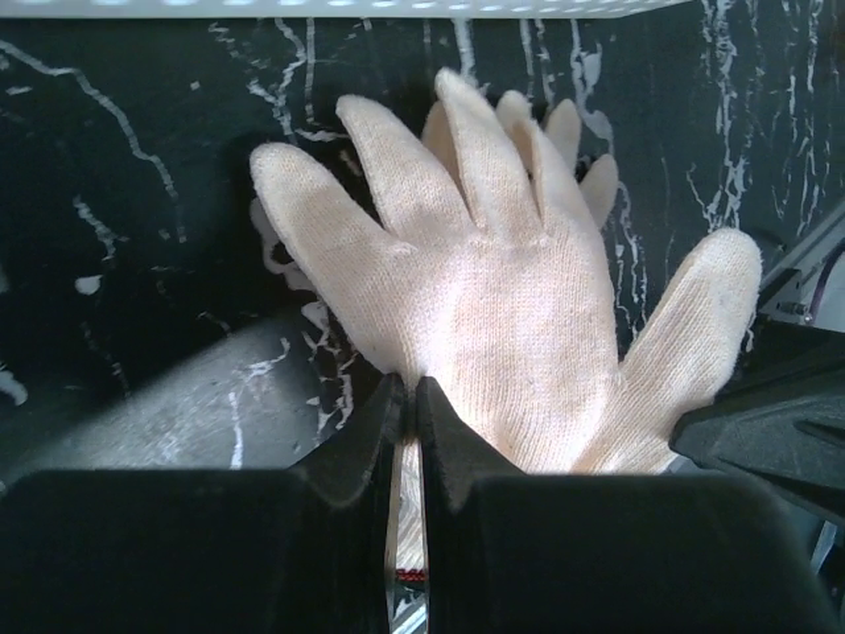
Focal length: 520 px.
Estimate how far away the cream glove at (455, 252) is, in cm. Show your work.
Physical size ≈ 16.0 cm
Edges: (265, 146), (712, 395)
Apparent size = √((712 - 265)² + (395 - 146)²) = 512 px
Depth = focal length × physical size / apparent size = 520 × 16.0 / 512 = 16.2 cm
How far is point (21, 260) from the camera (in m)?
0.132
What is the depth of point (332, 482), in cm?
7.4
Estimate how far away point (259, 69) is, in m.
0.158
